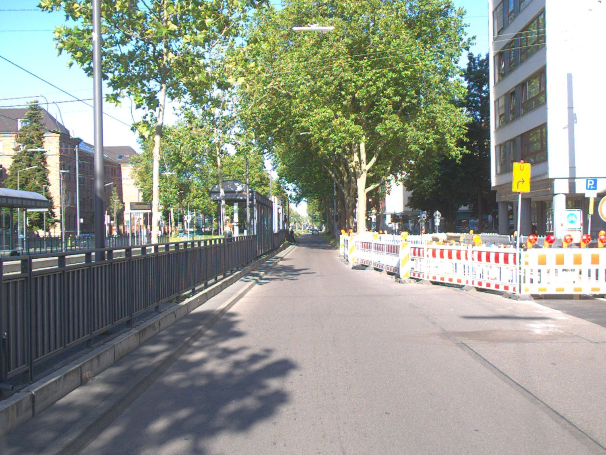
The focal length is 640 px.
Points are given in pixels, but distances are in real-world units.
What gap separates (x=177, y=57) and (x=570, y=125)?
25593 mm

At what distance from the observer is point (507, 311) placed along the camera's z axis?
1202cm

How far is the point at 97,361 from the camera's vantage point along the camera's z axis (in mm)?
6267

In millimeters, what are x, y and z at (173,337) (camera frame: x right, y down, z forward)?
(-1693, 1373, 8509)

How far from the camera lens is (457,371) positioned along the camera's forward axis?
7.08m

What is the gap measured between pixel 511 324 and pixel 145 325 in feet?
19.1

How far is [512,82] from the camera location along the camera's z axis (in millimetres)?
37165

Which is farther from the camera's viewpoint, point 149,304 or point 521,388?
point 149,304

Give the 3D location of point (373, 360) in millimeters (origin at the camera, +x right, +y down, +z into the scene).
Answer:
(844, 1506, 7635)

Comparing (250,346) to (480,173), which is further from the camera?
(480,173)

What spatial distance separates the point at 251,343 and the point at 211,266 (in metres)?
5.63

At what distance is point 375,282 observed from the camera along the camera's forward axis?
1861cm

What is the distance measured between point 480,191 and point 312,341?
5655 cm

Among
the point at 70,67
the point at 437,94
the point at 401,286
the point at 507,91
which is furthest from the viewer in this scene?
the point at 437,94

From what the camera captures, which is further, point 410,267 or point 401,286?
point 410,267

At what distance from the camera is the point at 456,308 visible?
12450 mm

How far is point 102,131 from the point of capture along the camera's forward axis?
7446 millimetres

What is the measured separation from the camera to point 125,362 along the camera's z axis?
690cm

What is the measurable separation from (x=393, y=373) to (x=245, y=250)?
48.4 ft

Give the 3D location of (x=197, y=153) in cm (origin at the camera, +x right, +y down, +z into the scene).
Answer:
(-377, -252, 2320)

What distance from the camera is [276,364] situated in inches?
291

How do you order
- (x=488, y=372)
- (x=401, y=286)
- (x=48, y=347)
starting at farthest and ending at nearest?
1. (x=401, y=286)
2. (x=488, y=372)
3. (x=48, y=347)

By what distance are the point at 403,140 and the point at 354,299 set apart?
31.9 metres
